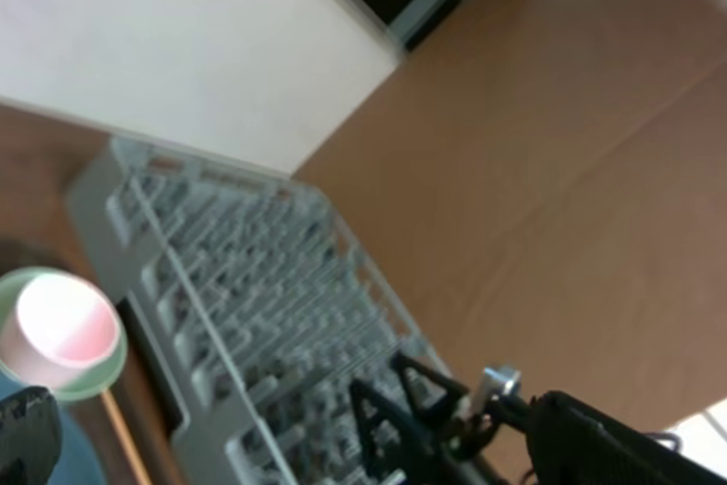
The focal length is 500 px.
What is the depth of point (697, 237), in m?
0.771
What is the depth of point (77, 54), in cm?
62.9
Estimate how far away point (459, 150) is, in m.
0.981
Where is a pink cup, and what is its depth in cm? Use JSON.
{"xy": [60, 334], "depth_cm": 36.2}
